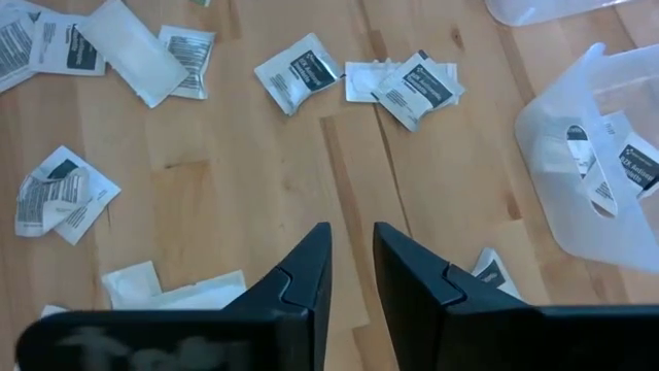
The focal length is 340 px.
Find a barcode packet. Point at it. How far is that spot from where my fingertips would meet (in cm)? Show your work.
Where the fingertips would meet: pixel (360, 240), depth ≈ 10.9 cm
Barcode packet: pixel (63, 55), depth ≈ 25.7 cm
Forward = object depth - fingertip depth = 25.7 - 10.9 = 14.8 cm
Right of the fingertips ≈ -21.5 cm
Down from the fingertips ≈ -11.8 cm
Total distance = √(forward² + right² + down²) = √(14.8² + (-21.5)² + (-11.8)²) = 28.6 cm
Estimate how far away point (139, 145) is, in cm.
25.0
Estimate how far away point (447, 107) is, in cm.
26.4
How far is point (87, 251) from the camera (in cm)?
23.5
